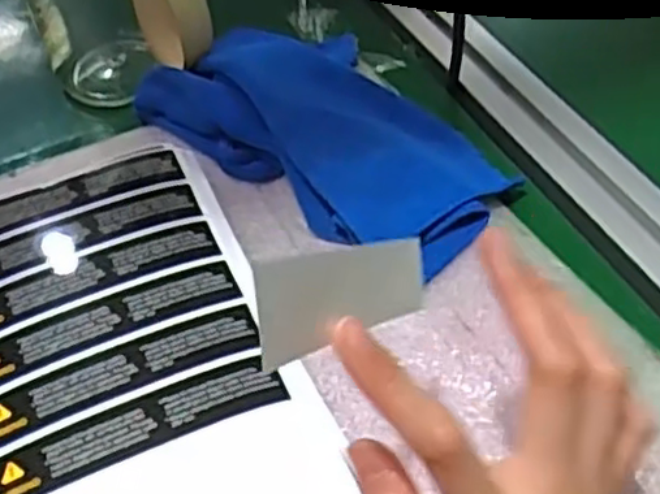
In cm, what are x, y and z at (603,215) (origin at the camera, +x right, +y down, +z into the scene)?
(13.6, -1.6, 44.1)

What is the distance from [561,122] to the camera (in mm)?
478

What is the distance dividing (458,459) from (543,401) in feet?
0.118

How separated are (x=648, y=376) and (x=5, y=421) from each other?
25.9 centimetres

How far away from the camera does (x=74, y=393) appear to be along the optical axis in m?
0.349

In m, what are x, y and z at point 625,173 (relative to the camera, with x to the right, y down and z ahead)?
(0.151, -0.038, 0.453)

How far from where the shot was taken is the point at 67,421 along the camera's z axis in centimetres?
34.1

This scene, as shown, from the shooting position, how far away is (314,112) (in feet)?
1.468

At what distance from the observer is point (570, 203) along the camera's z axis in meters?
0.445

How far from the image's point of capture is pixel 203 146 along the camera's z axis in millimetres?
460

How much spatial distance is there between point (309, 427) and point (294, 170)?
0.143 m

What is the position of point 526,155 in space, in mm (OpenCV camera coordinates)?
(104, -49, 468)

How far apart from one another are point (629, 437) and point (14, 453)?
0.223 metres

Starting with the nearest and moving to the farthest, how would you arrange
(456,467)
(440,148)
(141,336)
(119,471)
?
(456,467) < (119,471) < (141,336) < (440,148)

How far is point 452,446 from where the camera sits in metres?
0.239

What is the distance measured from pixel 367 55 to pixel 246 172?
118 millimetres

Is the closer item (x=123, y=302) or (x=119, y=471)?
(x=119, y=471)

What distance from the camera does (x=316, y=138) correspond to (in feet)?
1.437

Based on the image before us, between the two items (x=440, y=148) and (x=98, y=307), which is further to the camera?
(x=440, y=148)

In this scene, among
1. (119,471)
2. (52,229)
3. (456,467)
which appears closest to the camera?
(456,467)

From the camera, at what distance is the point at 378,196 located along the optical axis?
41.6 centimetres
